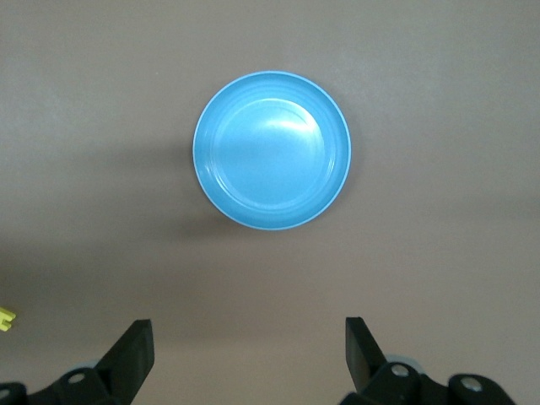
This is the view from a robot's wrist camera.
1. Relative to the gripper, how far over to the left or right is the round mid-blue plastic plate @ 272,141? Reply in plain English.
1.5 cm to the right, more or less.
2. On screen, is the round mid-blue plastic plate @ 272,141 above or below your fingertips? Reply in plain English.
The round mid-blue plastic plate @ 272,141 appears above the fingertips in the camera image.
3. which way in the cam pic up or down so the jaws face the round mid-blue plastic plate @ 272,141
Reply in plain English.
Needs to go up.
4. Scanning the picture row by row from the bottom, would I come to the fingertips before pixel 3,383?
No.
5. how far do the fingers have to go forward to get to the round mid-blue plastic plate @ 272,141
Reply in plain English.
Looks like 27.2 cm.
